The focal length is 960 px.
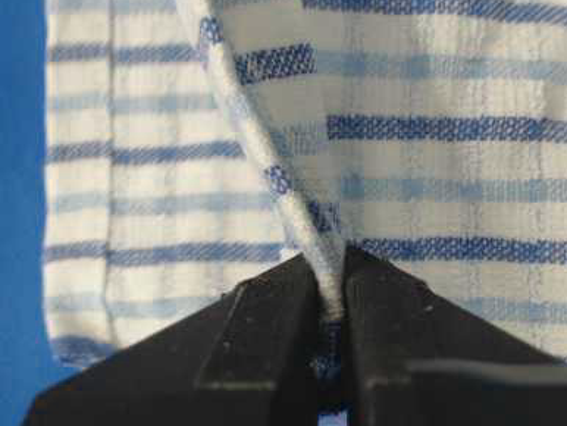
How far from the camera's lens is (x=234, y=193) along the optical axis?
0.224m

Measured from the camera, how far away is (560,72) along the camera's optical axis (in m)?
0.223

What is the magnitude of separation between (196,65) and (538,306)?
0.099 metres

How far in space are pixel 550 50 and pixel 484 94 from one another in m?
0.020

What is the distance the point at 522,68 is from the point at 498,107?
0.038 feet

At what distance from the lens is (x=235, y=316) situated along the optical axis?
114 mm

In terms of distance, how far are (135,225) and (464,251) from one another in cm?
7.7

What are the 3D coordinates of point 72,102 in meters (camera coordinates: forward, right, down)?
(0.236, -0.051, -0.027)

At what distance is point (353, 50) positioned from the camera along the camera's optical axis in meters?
0.222

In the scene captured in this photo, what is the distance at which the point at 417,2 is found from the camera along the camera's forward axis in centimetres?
22.4

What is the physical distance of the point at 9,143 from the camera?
0.828ft

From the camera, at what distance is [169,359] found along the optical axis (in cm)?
9.7

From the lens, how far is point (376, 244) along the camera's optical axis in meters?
0.215

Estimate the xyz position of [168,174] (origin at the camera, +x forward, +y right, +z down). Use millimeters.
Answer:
(228, -27, -9)

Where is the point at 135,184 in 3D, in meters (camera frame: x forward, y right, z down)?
(0.230, -0.035, -0.007)

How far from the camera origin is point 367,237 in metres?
0.215

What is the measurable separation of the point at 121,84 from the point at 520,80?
0.096 meters

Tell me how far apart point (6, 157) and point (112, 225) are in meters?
0.043
